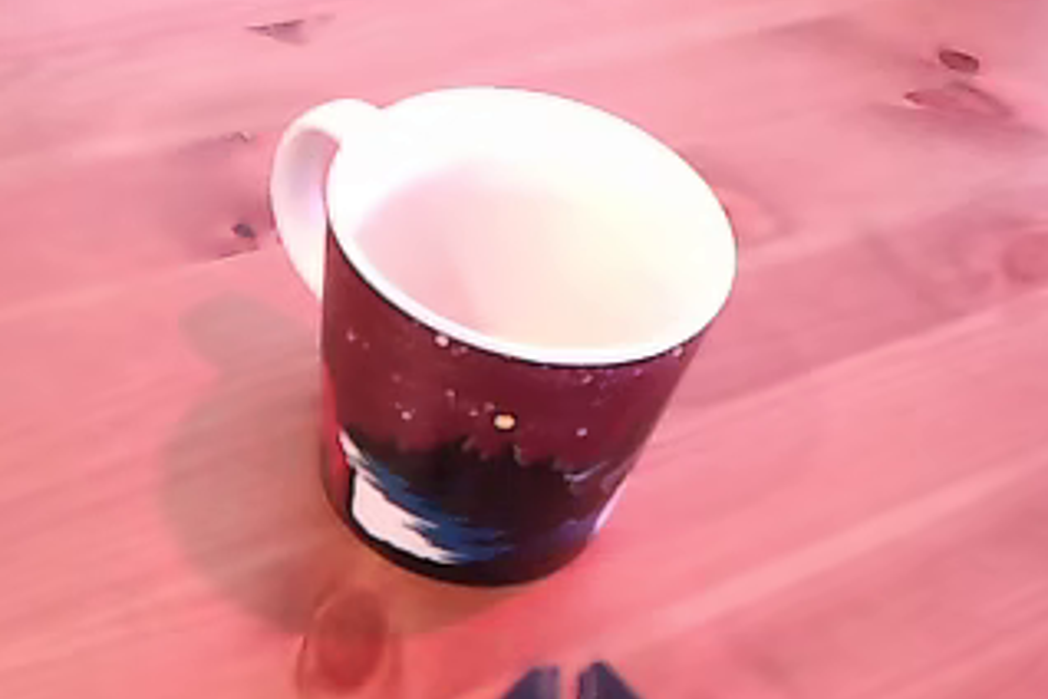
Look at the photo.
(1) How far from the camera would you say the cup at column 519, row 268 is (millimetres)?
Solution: 337 mm
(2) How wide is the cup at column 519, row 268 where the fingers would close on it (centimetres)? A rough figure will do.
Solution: 8 cm
